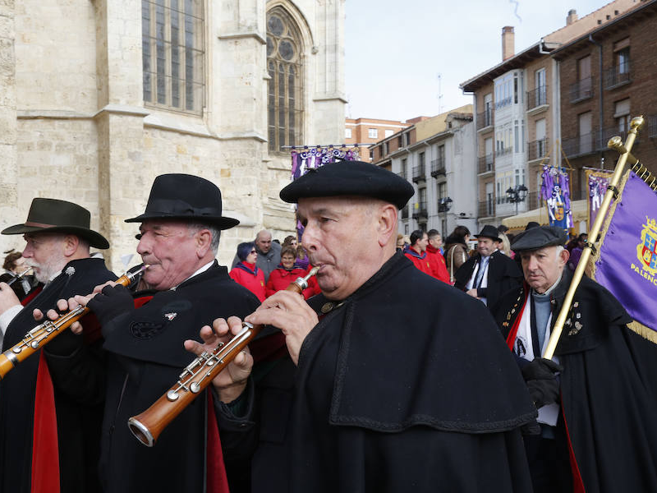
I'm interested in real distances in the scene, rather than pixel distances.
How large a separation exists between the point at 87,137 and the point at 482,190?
31.2 meters

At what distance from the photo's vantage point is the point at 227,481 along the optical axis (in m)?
2.29

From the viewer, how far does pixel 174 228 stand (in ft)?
9.12

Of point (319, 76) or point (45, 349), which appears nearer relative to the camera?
point (45, 349)

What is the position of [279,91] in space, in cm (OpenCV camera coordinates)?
(-175, -553, 2175)

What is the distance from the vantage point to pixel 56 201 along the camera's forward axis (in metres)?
3.72

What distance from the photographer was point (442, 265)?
414 inches

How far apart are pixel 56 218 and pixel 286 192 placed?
2.29 meters

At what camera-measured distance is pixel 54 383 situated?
3.01 meters

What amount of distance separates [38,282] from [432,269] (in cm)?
693

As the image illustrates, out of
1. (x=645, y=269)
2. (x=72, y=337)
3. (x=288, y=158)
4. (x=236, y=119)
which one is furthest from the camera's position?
(x=288, y=158)

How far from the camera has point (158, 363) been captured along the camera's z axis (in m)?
2.35

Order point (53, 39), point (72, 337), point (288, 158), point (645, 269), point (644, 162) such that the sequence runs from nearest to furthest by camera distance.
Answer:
1. point (72, 337)
2. point (645, 269)
3. point (53, 39)
4. point (288, 158)
5. point (644, 162)

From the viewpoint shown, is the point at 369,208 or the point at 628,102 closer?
the point at 369,208

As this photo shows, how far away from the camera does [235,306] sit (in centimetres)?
260

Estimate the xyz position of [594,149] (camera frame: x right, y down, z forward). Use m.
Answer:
(13.69, -4.96, 31.30)

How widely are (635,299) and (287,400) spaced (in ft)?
9.02

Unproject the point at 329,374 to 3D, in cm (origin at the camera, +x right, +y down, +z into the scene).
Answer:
(0, 36, 173)

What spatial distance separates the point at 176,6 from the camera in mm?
16369

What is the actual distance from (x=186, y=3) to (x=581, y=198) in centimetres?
2342

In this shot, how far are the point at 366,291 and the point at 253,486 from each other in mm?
797

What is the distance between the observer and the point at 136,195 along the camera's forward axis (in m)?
14.0

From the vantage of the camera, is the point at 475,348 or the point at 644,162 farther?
the point at 644,162
